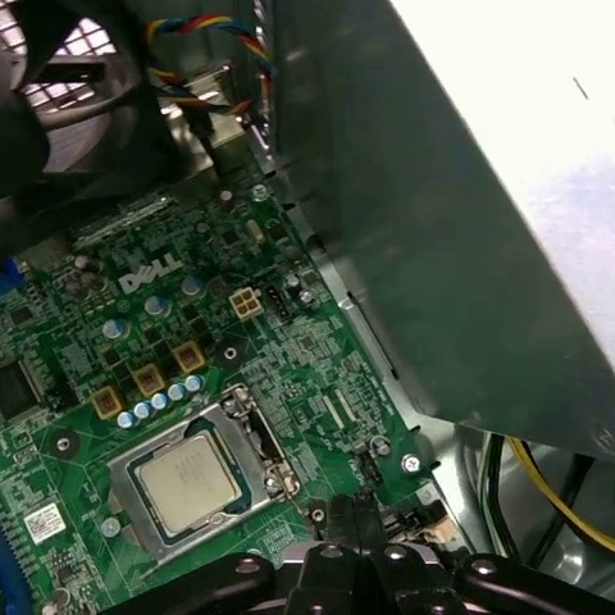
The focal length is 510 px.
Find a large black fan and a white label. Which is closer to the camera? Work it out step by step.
Large black fan: pixel (5, 172), depth: about 12.5 cm
White label: pixel (45, 522), depth: about 19.7 cm
Compare the depths: 12.5 < 19.7
Answer: large black fan
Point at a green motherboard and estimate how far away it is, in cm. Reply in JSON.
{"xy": [185, 301], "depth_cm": 21.3}
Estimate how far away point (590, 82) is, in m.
0.082
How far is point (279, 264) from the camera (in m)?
0.218
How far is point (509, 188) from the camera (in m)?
0.080
